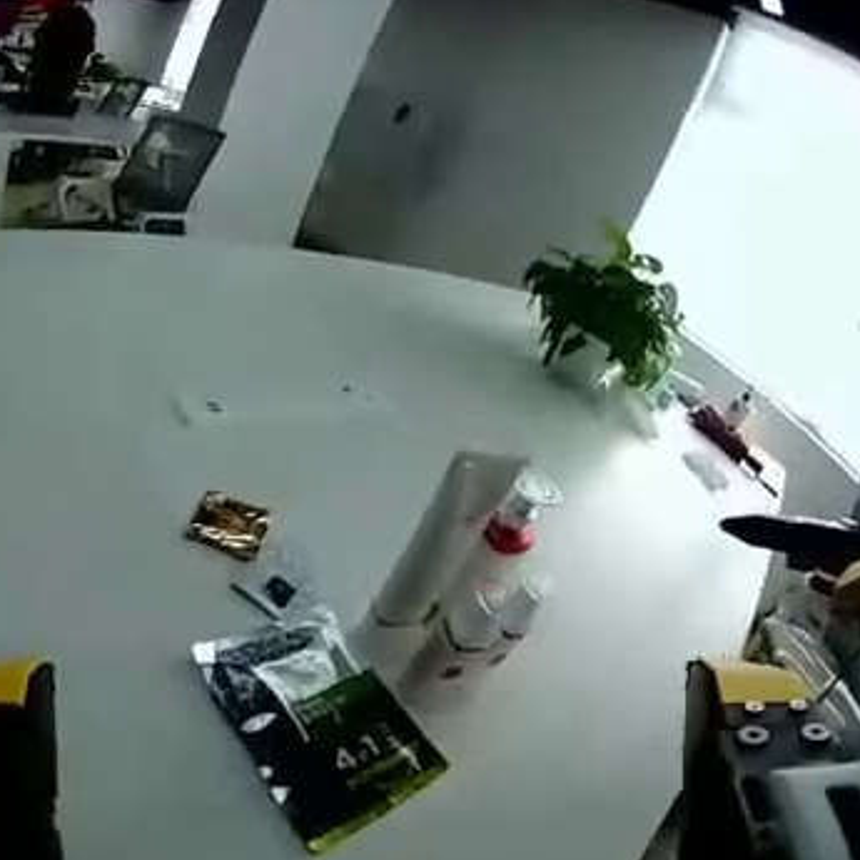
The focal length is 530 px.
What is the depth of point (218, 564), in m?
0.391
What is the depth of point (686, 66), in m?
1.837
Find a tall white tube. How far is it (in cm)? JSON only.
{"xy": [442, 532], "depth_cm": 31.5}
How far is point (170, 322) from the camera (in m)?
0.674
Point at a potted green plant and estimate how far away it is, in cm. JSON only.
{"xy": [606, 307], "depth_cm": 97.7}
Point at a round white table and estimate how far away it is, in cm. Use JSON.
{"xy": [18, 432], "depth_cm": 40.5}
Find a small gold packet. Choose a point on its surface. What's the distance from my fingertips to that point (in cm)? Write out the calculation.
Where the fingertips would meet: pixel (365, 635), depth ≈ 12.4 cm
Small gold packet: pixel (228, 522), depth ≈ 42.8 cm
Forward = object depth - fingertip depth = 42.8 - 12.4 = 30.4 cm
Right of the fingertips ≈ -12.2 cm
Down from the fingertips ≈ 2.5 cm
Straight-line distance = √(forward² + right² + down²) = √(30.4² + (-12.2)² + 2.5²) = 32.9 cm
